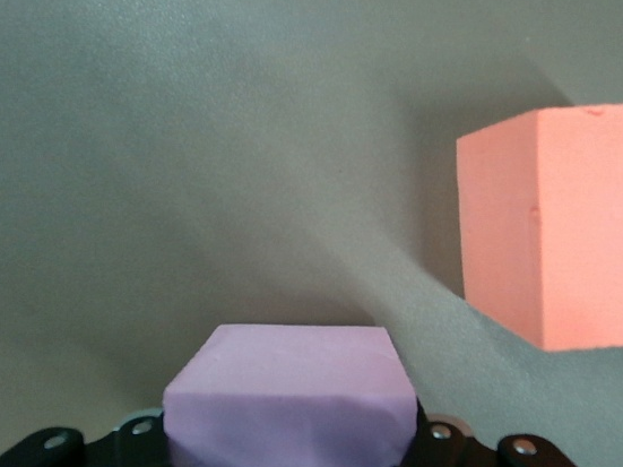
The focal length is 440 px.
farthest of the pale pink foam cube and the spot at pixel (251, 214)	The spot at pixel (251, 214).
